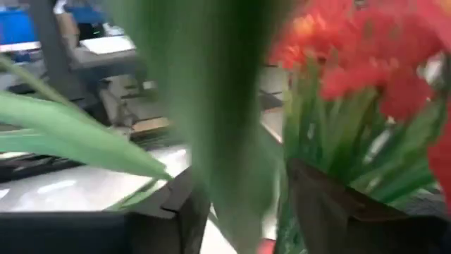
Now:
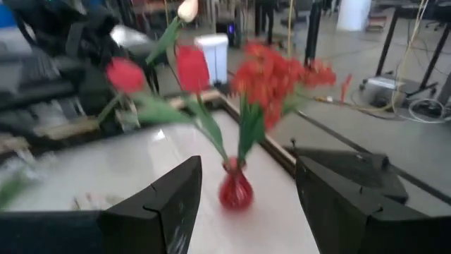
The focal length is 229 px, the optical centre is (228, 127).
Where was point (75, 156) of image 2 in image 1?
[30, 189]
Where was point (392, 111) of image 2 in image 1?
out of view
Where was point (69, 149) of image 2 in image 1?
[29, 177]
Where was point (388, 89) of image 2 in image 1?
out of view
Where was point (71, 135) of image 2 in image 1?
[38, 157]
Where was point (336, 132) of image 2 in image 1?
hidden
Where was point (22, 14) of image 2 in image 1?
moved
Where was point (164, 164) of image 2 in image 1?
hidden
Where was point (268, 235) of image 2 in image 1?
out of view
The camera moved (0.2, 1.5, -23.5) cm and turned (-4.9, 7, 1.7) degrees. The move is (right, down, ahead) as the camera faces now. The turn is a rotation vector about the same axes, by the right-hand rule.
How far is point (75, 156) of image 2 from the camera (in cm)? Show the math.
Match in image 1: (30, 189)
Lens distortion: small
With the camera's turn undone = (30, 189) rotated by (4.9, -7, -1.7) degrees = (-18, 182)
Parallax in x = -18 - 75 = -93 px
Pixels from centre = -18 - 228 = -246 px
Depth = (focal length · move right - pixels from centre · move ahead) / parallax = (229 · 0.2 - (-246) · (-23.5)) / (-93) = (45.8 - 5781) / (-93) = -5735.2 / (-93) = 61.7 cm
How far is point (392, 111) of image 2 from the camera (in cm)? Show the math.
Match in image 1: out of view, so can't triangulate
Depth ≈ 242.8 cm
